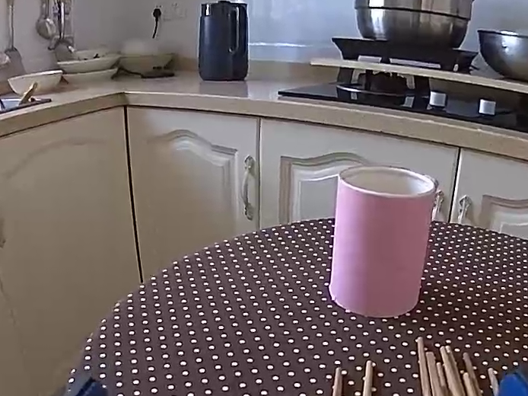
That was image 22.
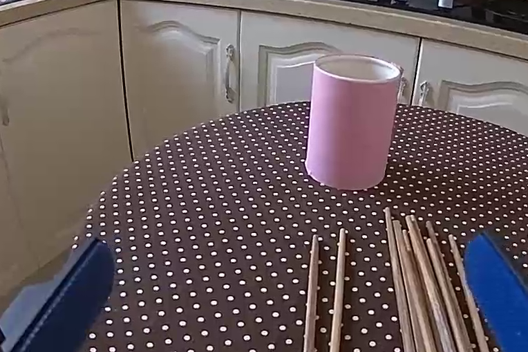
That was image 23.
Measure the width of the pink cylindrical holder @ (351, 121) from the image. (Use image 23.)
About 7.9 centimeters.
